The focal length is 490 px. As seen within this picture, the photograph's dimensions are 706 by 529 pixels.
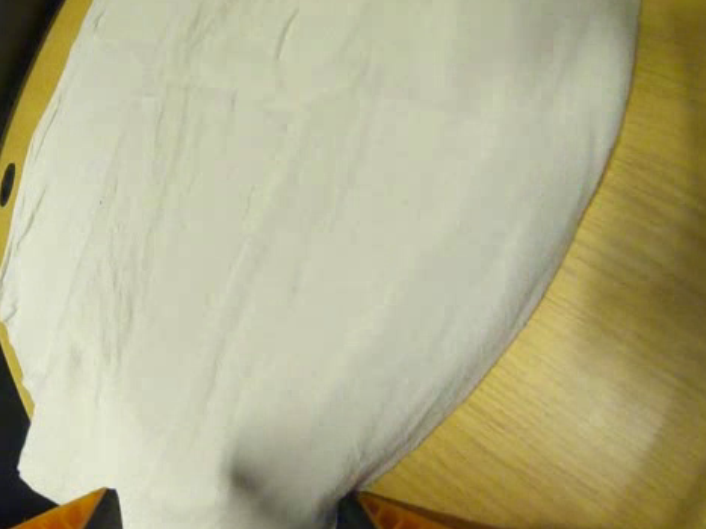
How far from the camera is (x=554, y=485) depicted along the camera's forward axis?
0.333 feet

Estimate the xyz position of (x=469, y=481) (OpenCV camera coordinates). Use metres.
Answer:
(0.034, 0.063, 0.114)

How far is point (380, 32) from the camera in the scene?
5.96 inches

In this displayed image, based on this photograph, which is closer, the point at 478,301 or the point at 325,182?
the point at 478,301

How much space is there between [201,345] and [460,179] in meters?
0.115

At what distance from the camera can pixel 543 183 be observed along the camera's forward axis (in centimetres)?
11.6

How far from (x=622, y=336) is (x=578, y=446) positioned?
3.1 cm

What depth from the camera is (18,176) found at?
439 mm

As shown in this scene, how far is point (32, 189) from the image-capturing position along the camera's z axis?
35.4cm

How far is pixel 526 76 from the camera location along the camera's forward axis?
0.398ft

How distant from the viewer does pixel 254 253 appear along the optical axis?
6.55 inches

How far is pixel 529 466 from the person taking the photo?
10.6cm

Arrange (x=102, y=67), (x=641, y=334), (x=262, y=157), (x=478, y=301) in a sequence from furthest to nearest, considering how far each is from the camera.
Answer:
1. (x=102, y=67)
2. (x=262, y=157)
3. (x=478, y=301)
4. (x=641, y=334)

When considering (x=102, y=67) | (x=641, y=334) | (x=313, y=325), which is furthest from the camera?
(x=102, y=67)

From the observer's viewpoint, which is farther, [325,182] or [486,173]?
[325,182]

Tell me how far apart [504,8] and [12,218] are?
461 mm

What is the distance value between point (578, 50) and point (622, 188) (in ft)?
0.148

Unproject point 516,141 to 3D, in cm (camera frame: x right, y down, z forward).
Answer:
(4.5, -3.7, 12.1)

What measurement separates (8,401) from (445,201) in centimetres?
79.2

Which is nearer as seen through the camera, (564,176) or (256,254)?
(564,176)

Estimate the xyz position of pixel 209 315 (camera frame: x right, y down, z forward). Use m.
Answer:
(-0.053, 0.021, 0.174)

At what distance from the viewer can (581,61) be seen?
11.2 centimetres
